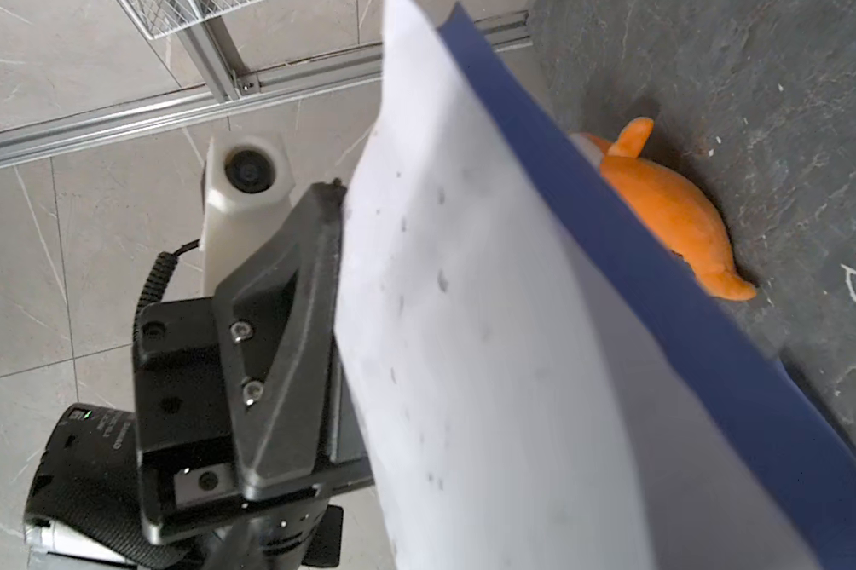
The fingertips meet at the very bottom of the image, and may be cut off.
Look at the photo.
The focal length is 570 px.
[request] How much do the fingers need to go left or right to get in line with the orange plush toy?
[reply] Right: 22.7 cm.
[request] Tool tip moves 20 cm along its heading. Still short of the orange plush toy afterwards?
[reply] Yep.
